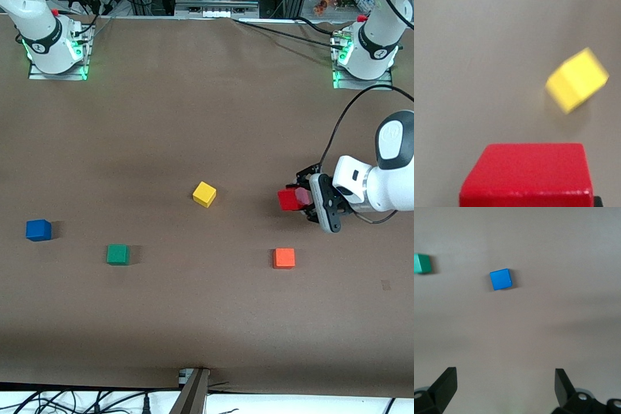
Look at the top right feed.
**Question:** Could a parallel gripper set to 3 cm close around the yellow cube at (576, 79)?
**Answer:** No

**Question:** Quick question, how long is the yellow cube at (576, 79)? A rough figure will do.
**Answer:** 8 cm

**Question:** Of the yellow cube at (576, 79) and the red block at (525, 195), which is a longer way from the camera?
**Answer:** The yellow cube

